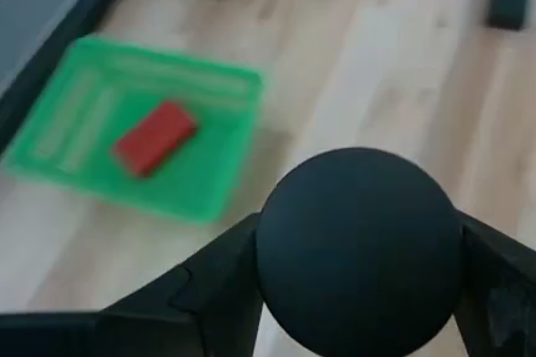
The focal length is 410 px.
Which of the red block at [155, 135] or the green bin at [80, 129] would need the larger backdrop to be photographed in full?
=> the green bin
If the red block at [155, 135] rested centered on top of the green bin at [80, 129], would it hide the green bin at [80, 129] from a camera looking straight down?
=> no
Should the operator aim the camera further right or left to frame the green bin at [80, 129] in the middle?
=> left
